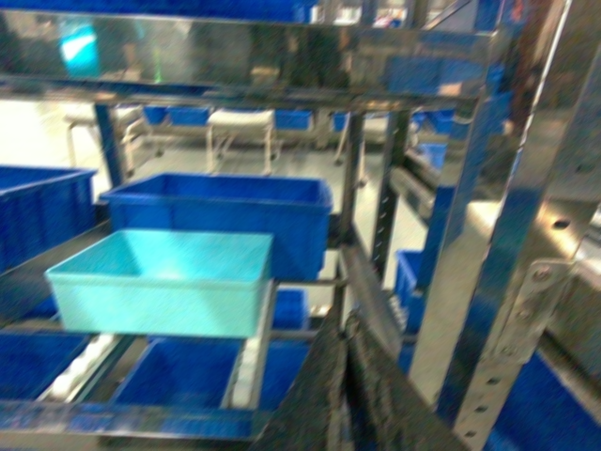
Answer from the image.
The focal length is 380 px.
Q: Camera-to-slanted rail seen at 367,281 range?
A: 76.0cm
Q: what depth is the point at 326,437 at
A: 6.1cm
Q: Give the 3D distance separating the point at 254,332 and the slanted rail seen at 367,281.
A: 26.5cm
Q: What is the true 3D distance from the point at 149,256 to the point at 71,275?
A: 24.2cm
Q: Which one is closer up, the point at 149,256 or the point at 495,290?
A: the point at 495,290
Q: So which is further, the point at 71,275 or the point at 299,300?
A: the point at 299,300
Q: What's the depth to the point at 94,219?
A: 116.3cm
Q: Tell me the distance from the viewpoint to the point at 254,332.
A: 60.2cm
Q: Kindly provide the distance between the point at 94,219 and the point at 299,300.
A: 68.6cm
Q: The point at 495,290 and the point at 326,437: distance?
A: 34.0cm
